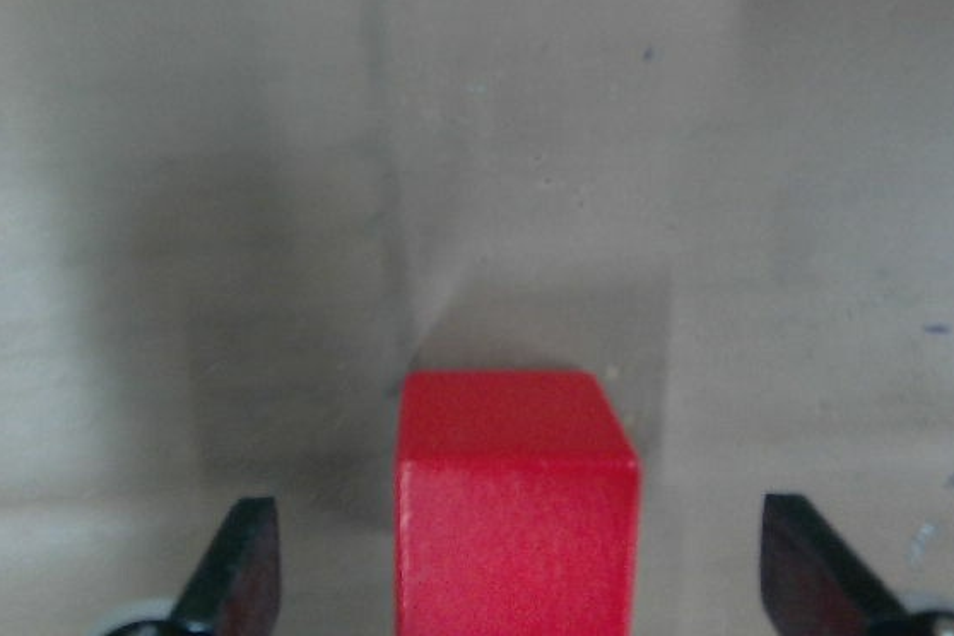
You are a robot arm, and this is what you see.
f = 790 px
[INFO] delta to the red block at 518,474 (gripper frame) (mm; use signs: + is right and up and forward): -2, 9, -3
